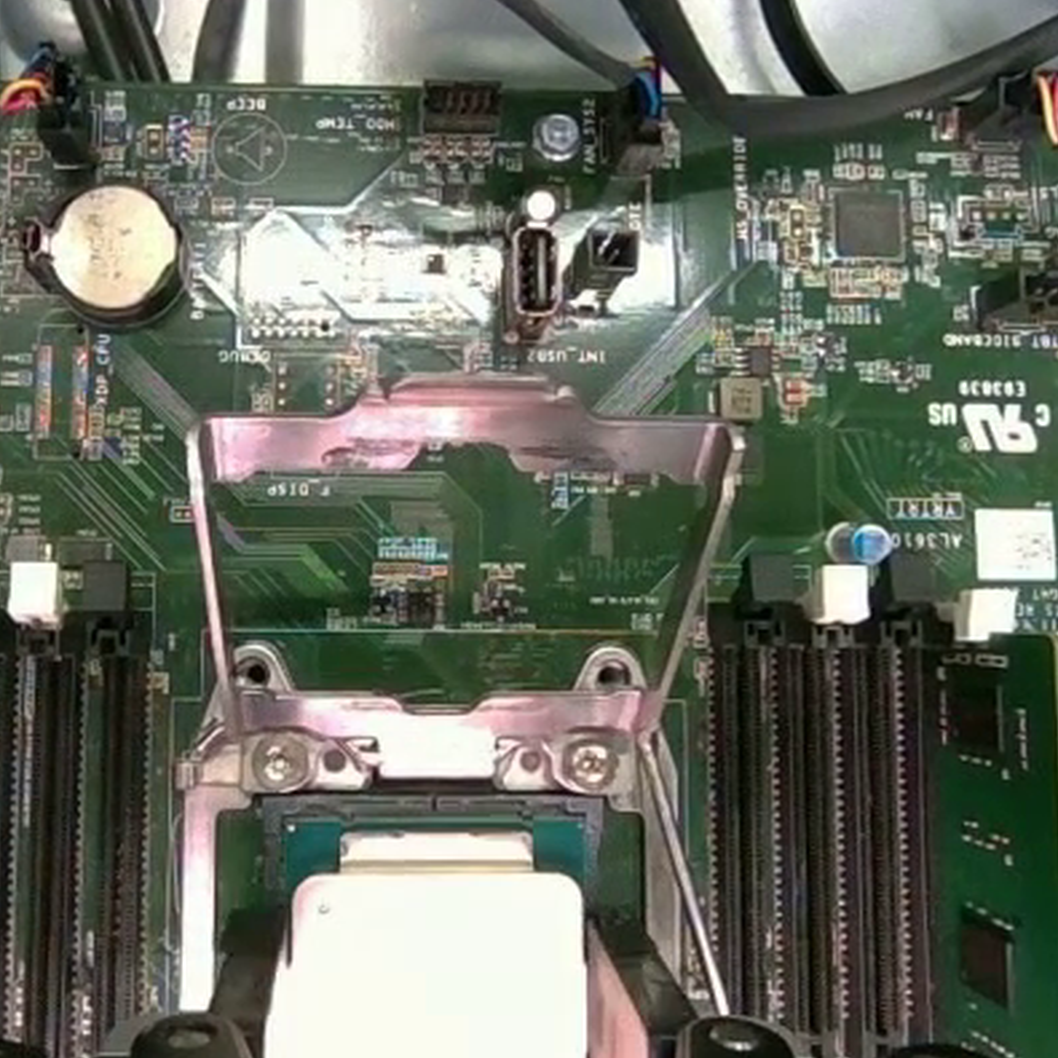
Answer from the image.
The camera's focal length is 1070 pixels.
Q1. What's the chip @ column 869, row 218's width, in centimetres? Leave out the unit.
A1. 1.2

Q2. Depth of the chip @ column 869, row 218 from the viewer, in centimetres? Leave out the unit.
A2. 17.5

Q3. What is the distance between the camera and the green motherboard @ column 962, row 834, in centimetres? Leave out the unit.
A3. 15.3

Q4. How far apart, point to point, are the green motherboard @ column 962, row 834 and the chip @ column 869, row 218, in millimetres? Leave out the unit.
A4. 98

